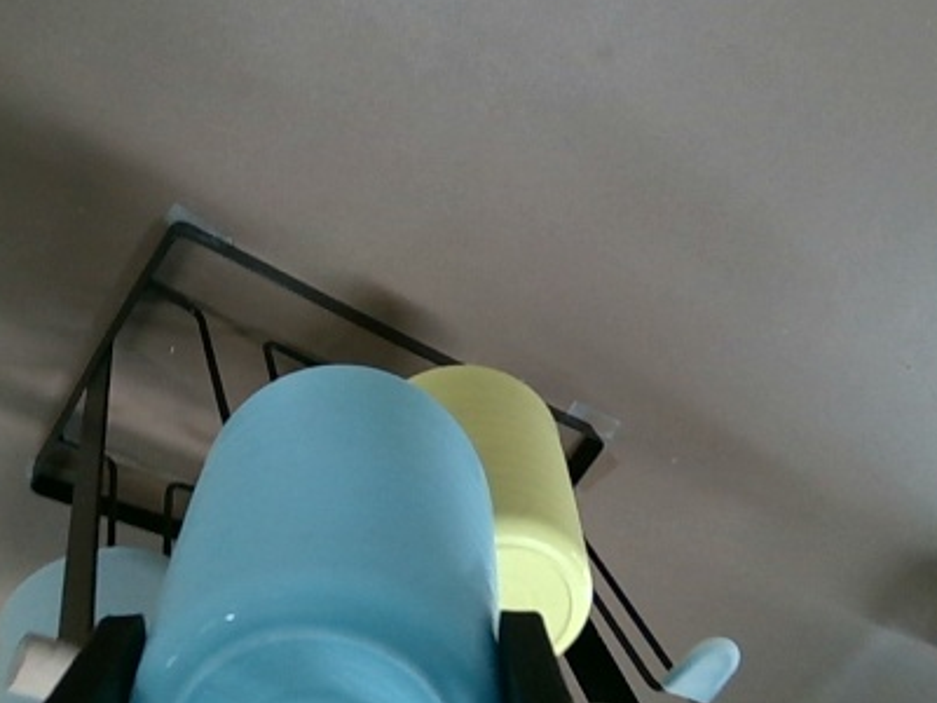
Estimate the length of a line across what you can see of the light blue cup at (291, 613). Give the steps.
True size ≈ 5.3 cm
Edges: (158, 613), (495, 613)
Size in the image = 495 − 158 = 337 px
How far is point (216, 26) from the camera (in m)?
0.326
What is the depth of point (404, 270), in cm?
38.6
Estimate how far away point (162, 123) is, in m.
0.337
